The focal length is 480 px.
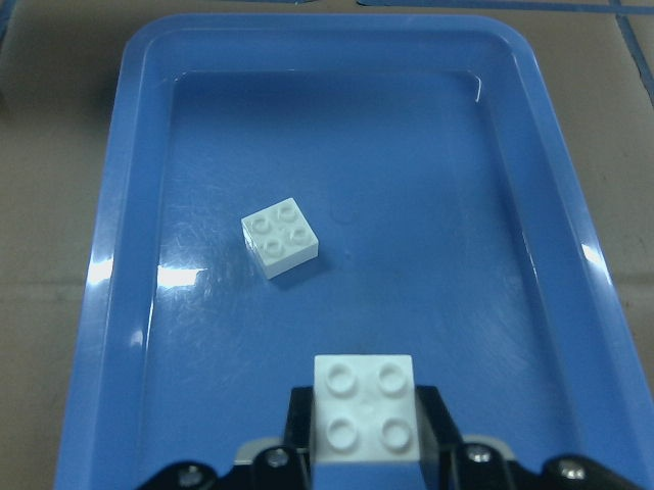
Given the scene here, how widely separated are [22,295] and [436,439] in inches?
9.38

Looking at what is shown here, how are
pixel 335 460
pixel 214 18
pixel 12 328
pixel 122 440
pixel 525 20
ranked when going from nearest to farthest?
pixel 335 460, pixel 122 440, pixel 12 328, pixel 214 18, pixel 525 20

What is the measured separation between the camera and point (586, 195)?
1.001ft

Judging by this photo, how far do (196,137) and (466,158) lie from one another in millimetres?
176

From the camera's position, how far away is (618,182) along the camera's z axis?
311 millimetres

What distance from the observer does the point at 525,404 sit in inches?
9.64

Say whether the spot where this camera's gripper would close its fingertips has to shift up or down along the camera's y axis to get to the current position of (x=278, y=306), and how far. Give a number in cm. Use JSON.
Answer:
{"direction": "up", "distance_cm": 2.4}

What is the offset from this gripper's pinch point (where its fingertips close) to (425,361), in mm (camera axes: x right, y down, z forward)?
(39, 4, 92)

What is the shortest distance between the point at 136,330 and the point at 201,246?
2.29 inches

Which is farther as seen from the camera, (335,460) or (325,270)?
(325,270)

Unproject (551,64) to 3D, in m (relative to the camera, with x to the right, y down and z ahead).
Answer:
(0.166, -0.135, 0.355)

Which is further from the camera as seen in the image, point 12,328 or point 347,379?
point 12,328

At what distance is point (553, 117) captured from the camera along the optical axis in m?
0.288

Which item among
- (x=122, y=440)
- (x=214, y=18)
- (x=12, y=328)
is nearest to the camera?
(x=122, y=440)

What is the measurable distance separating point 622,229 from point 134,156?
296 mm

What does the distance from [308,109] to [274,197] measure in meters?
0.073

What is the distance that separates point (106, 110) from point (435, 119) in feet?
0.724

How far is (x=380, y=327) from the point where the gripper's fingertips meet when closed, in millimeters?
101

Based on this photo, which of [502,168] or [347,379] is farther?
[502,168]

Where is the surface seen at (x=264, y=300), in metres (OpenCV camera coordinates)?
(-0.036, 0.031, 0.261)

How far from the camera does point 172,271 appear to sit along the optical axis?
0.874ft

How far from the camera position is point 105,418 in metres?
0.212

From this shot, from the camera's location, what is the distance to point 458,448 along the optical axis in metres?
0.113

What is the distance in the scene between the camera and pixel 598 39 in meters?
0.369

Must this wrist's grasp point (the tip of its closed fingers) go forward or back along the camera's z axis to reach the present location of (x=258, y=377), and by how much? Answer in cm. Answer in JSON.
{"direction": "forward", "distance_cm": 8.3}

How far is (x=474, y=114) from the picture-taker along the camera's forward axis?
328mm

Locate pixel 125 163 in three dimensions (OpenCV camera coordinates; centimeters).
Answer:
(-11.2, -4.5, 26.2)
